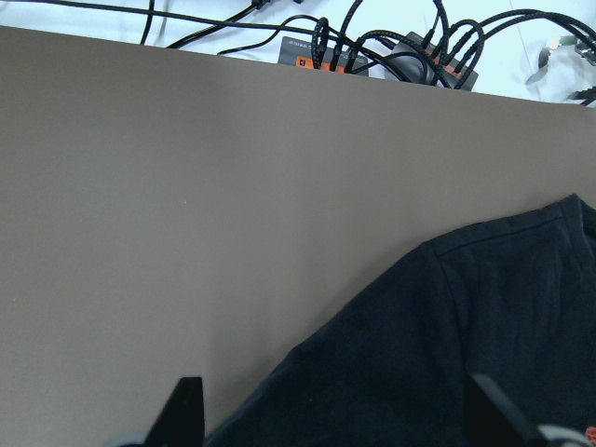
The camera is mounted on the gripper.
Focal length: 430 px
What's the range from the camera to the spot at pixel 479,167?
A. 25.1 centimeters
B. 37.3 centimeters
B
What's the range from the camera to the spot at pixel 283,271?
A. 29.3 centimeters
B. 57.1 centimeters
A
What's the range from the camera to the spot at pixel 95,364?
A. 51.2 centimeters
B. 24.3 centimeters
B
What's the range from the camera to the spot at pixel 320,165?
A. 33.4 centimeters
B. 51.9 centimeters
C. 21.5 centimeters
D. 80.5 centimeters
A
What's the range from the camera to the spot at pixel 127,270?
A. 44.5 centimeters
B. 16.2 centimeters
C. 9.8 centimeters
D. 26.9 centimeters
D
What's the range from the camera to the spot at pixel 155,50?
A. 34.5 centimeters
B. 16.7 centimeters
A
